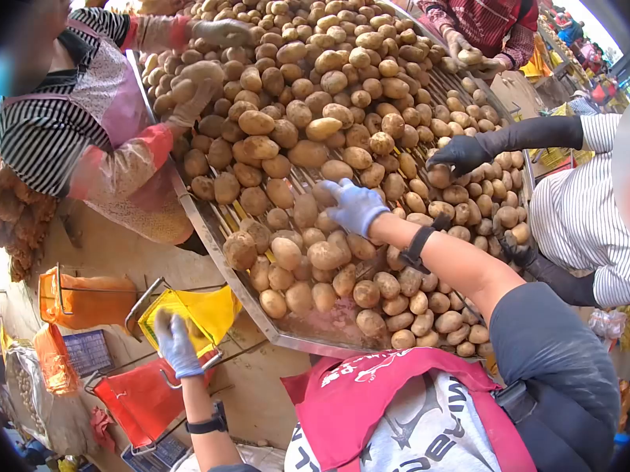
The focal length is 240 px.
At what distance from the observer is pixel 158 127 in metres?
0.394

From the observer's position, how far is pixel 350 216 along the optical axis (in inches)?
16.65

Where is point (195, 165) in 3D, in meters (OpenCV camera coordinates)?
(-0.265, -0.157, 0.475)

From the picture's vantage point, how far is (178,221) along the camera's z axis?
74.8 centimetres

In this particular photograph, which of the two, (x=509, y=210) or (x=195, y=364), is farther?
(x=509, y=210)

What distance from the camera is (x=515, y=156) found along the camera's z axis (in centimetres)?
56.8

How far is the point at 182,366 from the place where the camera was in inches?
12.31

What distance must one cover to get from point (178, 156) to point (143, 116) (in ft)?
0.523

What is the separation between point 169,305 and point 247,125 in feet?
1.709

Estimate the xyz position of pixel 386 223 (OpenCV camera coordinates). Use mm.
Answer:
(116, -20, 381)

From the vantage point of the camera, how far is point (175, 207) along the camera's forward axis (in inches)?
27.47

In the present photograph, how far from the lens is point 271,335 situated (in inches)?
17.75

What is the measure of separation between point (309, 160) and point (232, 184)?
0.570ft

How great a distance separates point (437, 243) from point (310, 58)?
550 mm

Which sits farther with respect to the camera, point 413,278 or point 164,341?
point 413,278

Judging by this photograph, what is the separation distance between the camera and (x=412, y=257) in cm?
35.9

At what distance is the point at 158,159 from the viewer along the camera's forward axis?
418 mm

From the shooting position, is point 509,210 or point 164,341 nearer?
point 164,341

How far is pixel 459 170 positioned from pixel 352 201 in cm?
27.8

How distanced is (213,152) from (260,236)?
0.226 m

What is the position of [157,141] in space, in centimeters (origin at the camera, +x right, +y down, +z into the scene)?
(-32.4, -19.2, 39.1)
